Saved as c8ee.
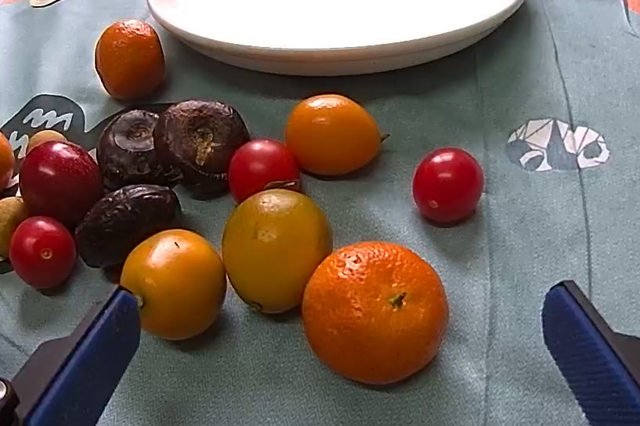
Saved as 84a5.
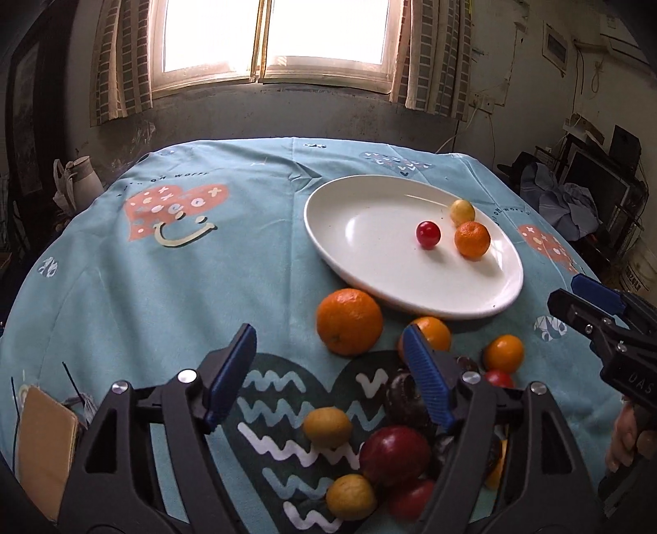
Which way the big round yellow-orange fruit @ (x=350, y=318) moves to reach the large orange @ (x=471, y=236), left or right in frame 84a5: right.
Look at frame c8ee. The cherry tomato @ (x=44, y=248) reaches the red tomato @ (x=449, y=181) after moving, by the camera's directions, 159 millimetres right, 28 millimetres up and 15 millimetres forward.
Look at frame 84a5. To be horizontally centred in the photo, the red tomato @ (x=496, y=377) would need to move left.
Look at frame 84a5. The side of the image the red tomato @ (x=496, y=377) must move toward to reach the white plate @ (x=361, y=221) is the left.
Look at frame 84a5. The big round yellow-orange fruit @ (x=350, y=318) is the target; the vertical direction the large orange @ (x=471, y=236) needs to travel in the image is down.
